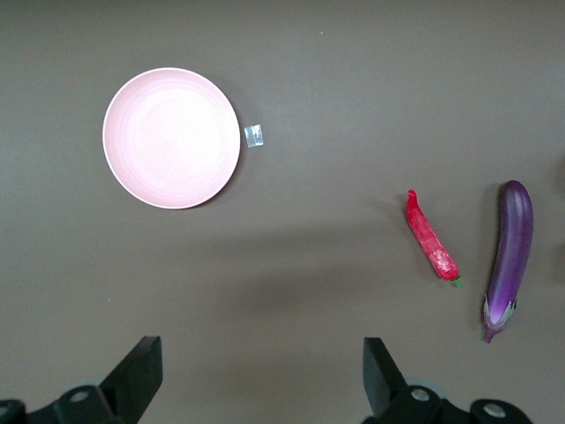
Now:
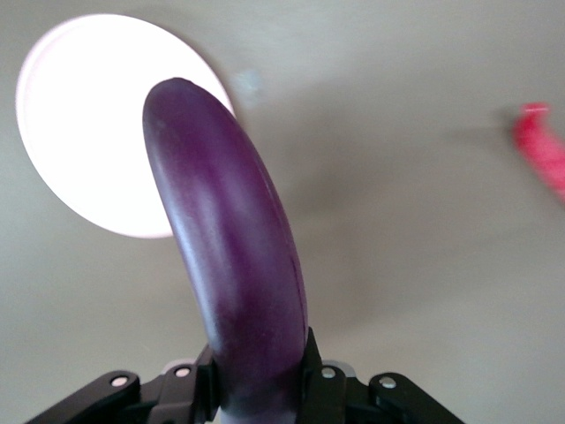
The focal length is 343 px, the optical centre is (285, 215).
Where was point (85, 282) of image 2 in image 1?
[90, 234]
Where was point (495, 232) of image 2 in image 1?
[389, 279]
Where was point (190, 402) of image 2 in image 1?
on the gripper
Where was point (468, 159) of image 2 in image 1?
[378, 222]
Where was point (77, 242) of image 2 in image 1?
[100, 202]
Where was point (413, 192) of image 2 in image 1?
[341, 234]
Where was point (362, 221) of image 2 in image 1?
[303, 245]
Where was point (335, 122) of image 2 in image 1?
[302, 174]
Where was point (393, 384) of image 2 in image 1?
on the gripper
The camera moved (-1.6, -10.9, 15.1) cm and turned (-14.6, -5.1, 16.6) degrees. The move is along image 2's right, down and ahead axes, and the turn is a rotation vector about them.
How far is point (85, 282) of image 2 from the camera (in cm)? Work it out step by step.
Match in image 1: (90, 234)
Lens distortion: small
Corrected for the turn = (90, 234) rotated by (14.6, 5.1, -16.6) degrees = (129, 197)
Shift in y = 197 − 282 = -85 px
Pixels from centre = 197 − 215 = -18 px
Depth = (focal length × move down − pixels from centre × move ahead) ÷ shift = (343 × (-10.9) − (-18) × 15.1) ÷ (-85) = (-3738.7 − (-271.8)) ÷ (-85) = -3466.9 ÷ (-85) = 40.8 cm
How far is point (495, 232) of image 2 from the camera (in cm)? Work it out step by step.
Match in image 1: (389, 279)
Lens distortion: small
Corrected for the turn = (389, 279) rotated by (14.6, 5.1, -16.6) degrees = (424, 155)
Shift in y = 155 − 232 = -77 px
Pixels from centre = 155 − 215 = -60 px
Depth = (focal length × move down − pixels from centre × move ahead) ÷ shift = (343 × (-10.9) − (-60) × 15.1) ÷ (-77) = (-3738.7 − (-906)) ÷ (-77) = -2832.7 ÷ (-77) = 36.8 cm
